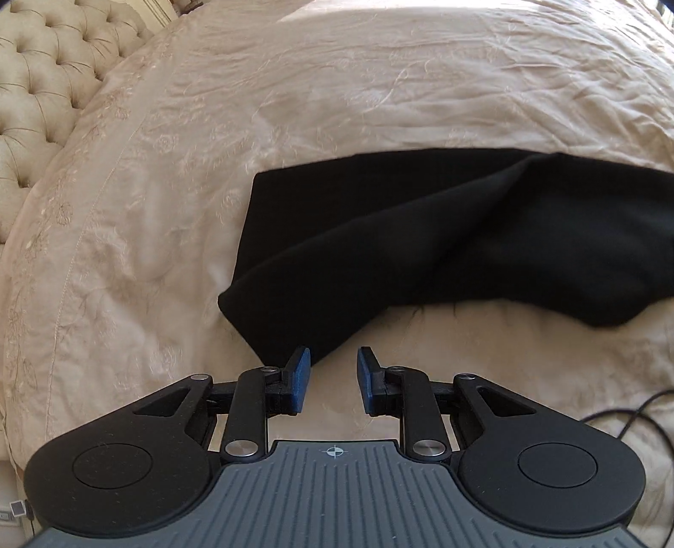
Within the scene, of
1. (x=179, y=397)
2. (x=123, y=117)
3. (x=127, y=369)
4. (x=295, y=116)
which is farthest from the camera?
(x=123, y=117)

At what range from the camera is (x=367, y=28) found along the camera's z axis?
0.457 metres

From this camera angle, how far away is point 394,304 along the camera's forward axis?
0.786ft

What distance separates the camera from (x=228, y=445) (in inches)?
2.37

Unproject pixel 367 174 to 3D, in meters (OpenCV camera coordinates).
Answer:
(0.029, -0.096, 0.293)

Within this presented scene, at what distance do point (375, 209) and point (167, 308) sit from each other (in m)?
0.255

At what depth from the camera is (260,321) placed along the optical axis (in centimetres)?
24.8

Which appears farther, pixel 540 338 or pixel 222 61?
pixel 222 61

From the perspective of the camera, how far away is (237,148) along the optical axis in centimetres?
39.0

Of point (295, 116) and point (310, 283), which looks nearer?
point (310, 283)

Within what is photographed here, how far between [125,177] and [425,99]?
494 mm

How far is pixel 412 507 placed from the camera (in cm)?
4.4

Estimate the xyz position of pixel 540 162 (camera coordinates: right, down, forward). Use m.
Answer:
(0.188, -0.104, 0.236)

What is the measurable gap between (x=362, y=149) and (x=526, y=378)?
0.270 meters

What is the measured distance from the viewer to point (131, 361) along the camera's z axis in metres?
0.309

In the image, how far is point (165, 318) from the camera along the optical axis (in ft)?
1.056

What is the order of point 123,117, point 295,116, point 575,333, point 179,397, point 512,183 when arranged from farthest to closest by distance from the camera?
point 123,117 → point 295,116 → point 512,183 → point 575,333 → point 179,397

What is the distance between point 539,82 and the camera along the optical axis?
0.292 meters

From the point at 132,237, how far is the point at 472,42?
59.2cm

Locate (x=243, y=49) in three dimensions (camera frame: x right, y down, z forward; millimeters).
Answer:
(-213, -521, 574)

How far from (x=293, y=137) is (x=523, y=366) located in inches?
13.57

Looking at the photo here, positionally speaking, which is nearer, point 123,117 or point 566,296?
point 566,296

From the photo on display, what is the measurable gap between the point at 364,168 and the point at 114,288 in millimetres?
375
